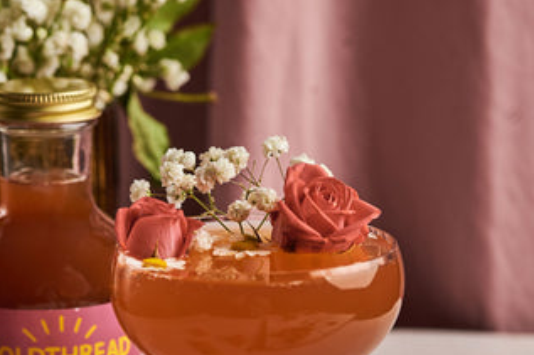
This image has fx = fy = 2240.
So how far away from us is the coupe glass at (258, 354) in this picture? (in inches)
28.4 in.

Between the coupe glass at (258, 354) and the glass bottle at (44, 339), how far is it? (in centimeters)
11.8 cm.

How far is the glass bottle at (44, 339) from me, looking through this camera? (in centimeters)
81.2 cm.

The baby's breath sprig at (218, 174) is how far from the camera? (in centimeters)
71.4 cm.

